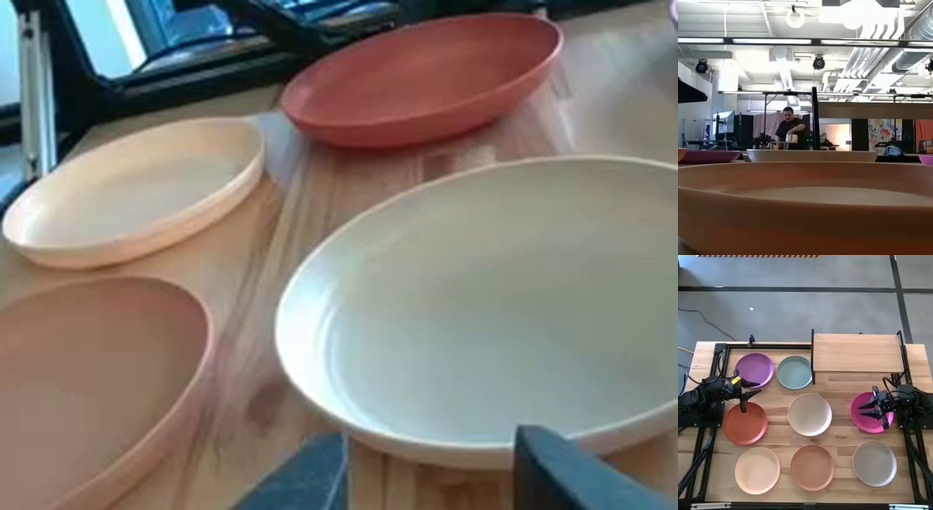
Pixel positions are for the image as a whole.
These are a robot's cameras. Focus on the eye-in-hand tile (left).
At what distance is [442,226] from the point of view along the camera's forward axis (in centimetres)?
39.9

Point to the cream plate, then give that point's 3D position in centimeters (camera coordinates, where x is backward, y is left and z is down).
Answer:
[539,298], at (-35.6, -8.9, 2.0)

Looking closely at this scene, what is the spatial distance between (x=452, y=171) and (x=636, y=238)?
146mm

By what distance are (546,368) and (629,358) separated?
1.24 inches

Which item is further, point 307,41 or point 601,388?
point 307,41

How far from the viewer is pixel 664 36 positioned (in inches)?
23.25

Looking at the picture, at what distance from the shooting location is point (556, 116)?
52.1 centimetres

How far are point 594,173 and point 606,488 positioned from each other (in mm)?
322

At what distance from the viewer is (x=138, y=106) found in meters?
0.764

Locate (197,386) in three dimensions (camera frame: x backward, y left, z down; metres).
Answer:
(-0.336, 0.059, 0.055)

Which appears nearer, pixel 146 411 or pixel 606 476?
pixel 606 476

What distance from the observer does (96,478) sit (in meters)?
0.295

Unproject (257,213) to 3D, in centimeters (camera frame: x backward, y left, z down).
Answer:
(-51.0, 5.0, -2.5)

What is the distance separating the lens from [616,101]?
1.693ft

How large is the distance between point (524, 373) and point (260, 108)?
42.6 centimetres

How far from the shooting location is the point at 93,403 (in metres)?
0.372

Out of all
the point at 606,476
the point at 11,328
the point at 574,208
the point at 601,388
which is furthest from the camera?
the point at 11,328

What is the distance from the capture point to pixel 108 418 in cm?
35.9
